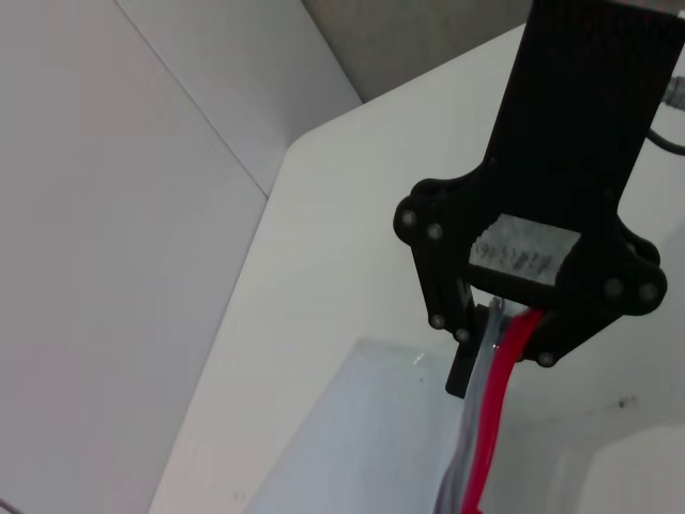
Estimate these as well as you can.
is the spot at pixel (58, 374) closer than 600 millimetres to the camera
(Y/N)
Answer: Y
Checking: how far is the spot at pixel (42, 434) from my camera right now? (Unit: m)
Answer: roughly 0.389 metres
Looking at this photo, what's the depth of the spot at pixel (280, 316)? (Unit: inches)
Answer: roughly 19.5 inches
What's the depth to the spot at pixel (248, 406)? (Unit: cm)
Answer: roughly 44.8 centimetres
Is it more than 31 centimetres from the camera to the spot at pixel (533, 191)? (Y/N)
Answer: N
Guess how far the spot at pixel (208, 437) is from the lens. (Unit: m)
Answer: roughly 0.453 metres
